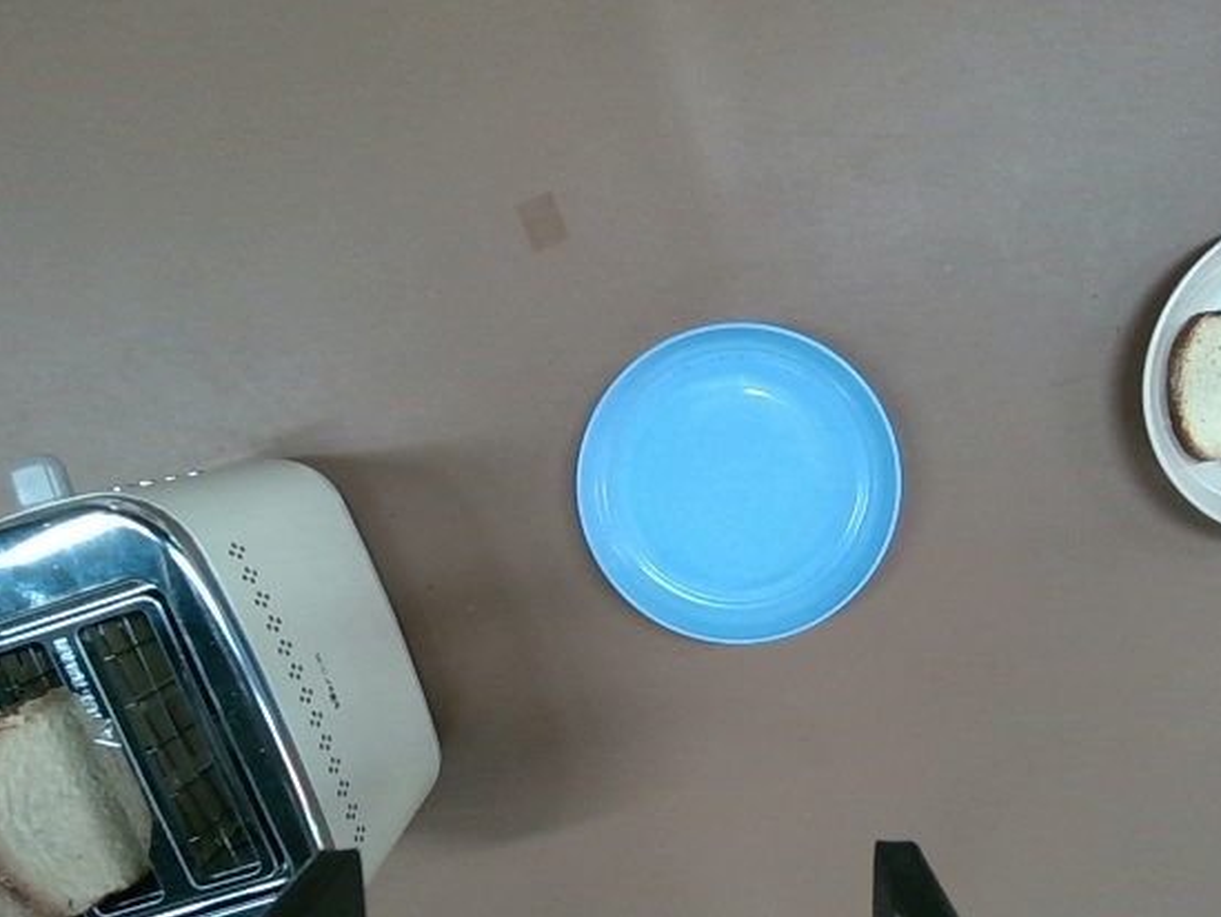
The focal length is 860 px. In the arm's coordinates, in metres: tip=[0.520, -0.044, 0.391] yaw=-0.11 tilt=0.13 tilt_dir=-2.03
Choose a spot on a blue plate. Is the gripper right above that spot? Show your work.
Blue plate: at (740, 456)
Going straight down, the gripper lands at: (690, 509)
Offset right in the image ≈ 0.031 m
Offset up in the image ≈ 0.034 m
Image right, in the arm's axes = (cos(yaw), sin(yaw)) = (cos(-0.11), sin(-0.11)) = (0.994, -0.110)
Image up, in the arm's axes = (-sin(yaw), cos(yaw)) = (0.110, 0.994)
Move = offset right · image right + offset up · image up = 0.031 · (0.994, -0.110) + 0.034 · (0.110, 0.994) = (0.035, 0.030) m
Target = tip + move = (0.520, -0.044) + (0.035, 0.030) = (0.555, -0.014) m
Distance to move = √(0.035² + 0.030²) = 0.046 m
Lined up (within 0.02 m)? 0.046 ≥ 0.02, so no
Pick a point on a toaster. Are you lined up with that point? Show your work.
Toaster: at (212, 607)
Going straight down, the gripper lands at: (690, 509)
Offset right in the image ≈ -0.213 m
Offset up in the image ≈ -0.012 m
Image right, in the arm's axes = (cos(yaw), sin(yaw)) = (cos(-0.11), sin(-0.11)) = (0.994, -0.110)
Image up, in the arm's axes = (-sin(yaw), cos(yaw)) = (0.110, 0.994)
Move = offset right · image right + offset up · image up = -0.213 · (0.994, -0.110) + (-0.012) · (0.110, 0.994) = (-0.213, 0.012) m
Target = tip + move = (0.520, -0.044) + (-0.213, 0.012) = (0.307, -0.032) m
Distance to move = √((-0.213)² + 0.012²) = 0.213 m
Lined up (within 0.02 m)? 0.213 ≥ 0.02, so no
